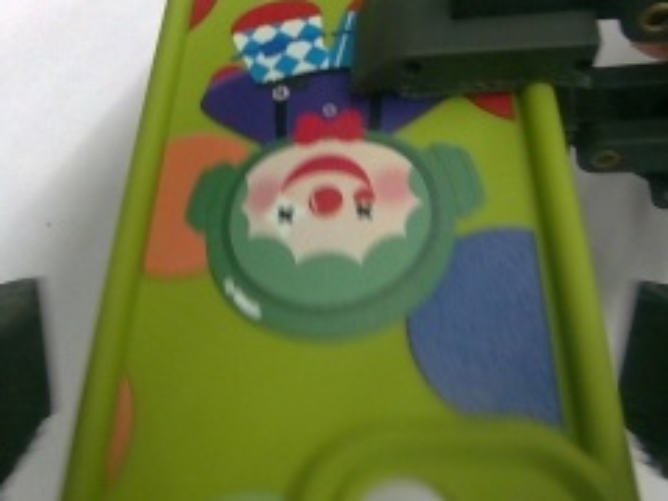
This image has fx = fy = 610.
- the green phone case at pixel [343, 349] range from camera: 9.5 cm.
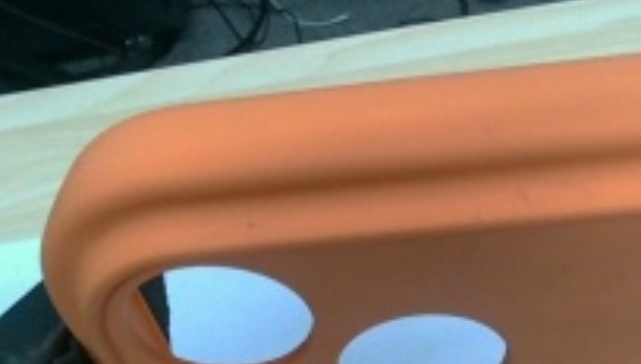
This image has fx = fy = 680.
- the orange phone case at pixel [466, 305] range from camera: 6.1 cm.
